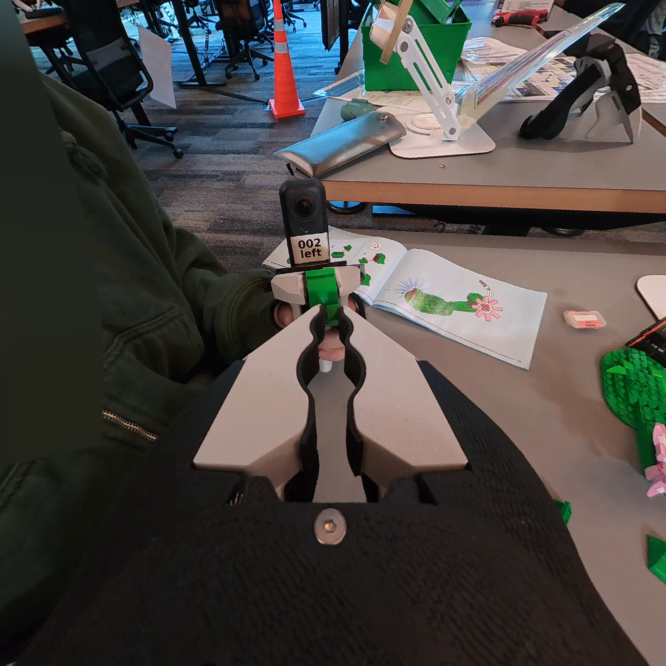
which farther point (x=410, y=310) vs point (x=651, y=36):
Point (x=651, y=36).
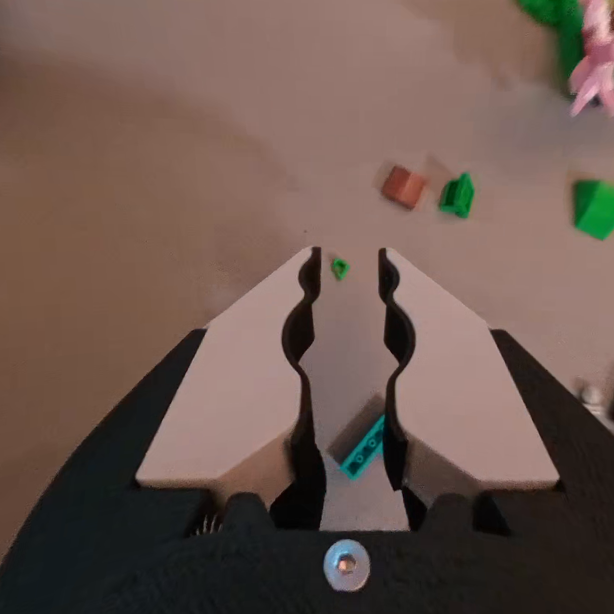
which farther point (x=293, y=448) vs point (x=31, y=187):
Point (x=31, y=187).
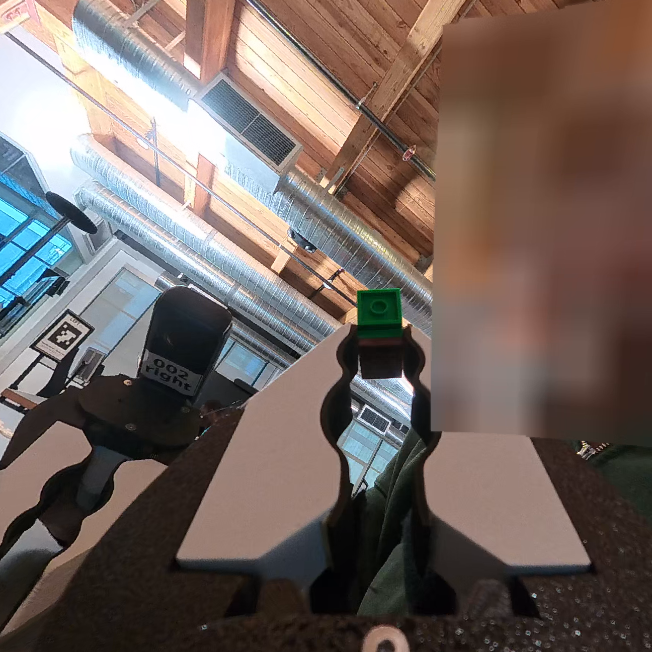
which farther point (x=217, y=30) vs point (x=331, y=416):
Point (x=217, y=30).
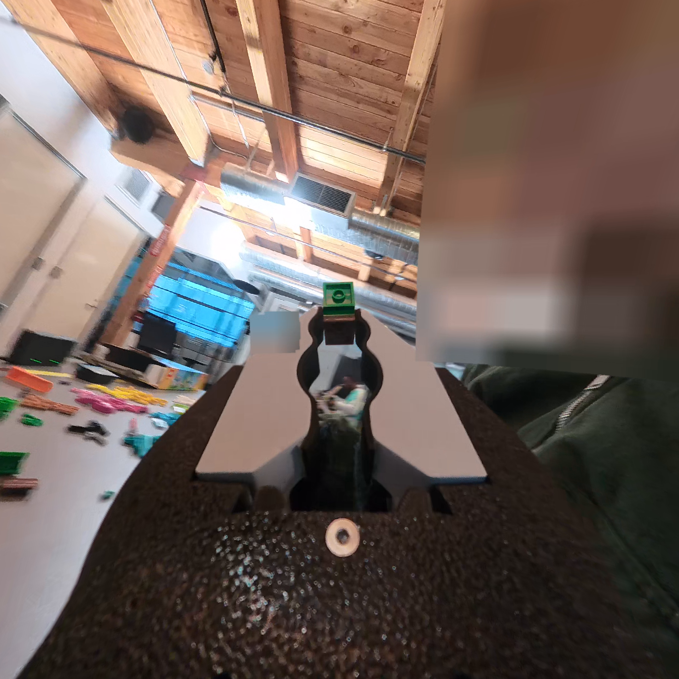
which farther point (x=374, y=192) vs point (x=321, y=336):
Point (x=374, y=192).
